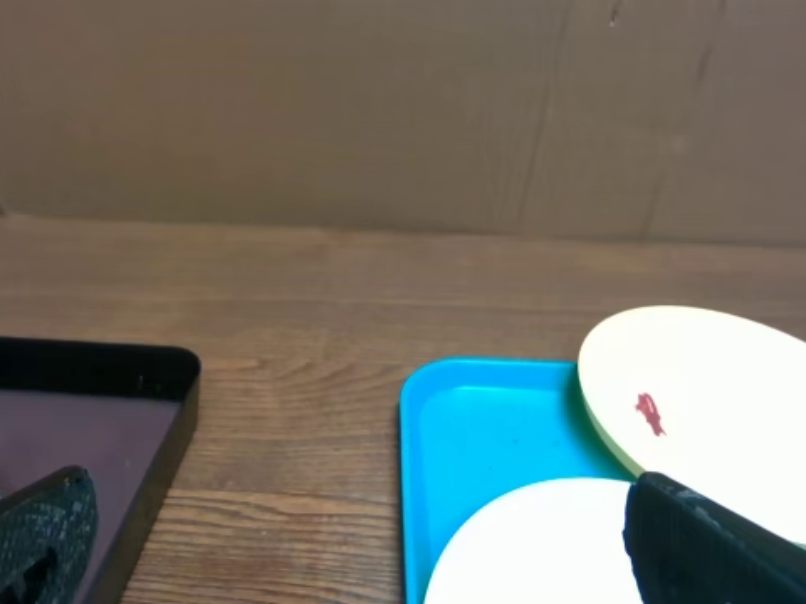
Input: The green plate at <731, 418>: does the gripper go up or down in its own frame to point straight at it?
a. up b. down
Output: b
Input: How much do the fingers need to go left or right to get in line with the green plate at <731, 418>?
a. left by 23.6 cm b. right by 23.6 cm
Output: b
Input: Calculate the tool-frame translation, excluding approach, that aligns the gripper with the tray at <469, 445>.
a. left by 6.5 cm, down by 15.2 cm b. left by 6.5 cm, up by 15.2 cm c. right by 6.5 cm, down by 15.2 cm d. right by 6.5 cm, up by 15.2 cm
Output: c
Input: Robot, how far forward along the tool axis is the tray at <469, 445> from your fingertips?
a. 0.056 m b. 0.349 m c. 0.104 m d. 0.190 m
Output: d
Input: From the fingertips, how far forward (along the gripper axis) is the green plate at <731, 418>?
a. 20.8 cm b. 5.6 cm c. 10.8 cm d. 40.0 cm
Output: a
